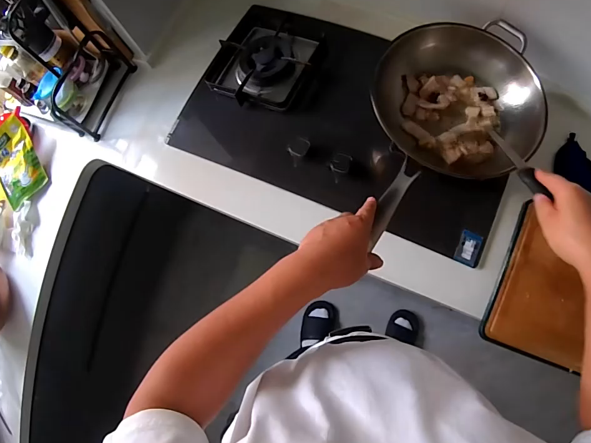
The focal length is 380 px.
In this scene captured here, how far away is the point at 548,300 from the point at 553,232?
1.191ft

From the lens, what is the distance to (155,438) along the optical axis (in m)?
0.282

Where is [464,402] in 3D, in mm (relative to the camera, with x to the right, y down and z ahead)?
(146, 162, 290)

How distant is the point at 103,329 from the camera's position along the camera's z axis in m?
1.190

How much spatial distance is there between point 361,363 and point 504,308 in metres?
0.432

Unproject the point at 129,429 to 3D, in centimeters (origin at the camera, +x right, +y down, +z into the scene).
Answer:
(-16.9, 18.4, 29.9)

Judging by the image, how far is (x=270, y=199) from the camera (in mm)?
1563

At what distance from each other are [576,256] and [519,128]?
38.2 cm

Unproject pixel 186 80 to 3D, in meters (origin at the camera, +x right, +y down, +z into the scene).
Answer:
(-0.285, -0.351, 0.890)

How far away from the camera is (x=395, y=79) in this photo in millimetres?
658

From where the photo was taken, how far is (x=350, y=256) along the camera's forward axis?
0.445 meters

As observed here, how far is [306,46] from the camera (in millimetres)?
867

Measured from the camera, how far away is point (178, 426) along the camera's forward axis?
0.990 ft

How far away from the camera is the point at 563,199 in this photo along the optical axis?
35.6 centimetres

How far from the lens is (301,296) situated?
414 mm
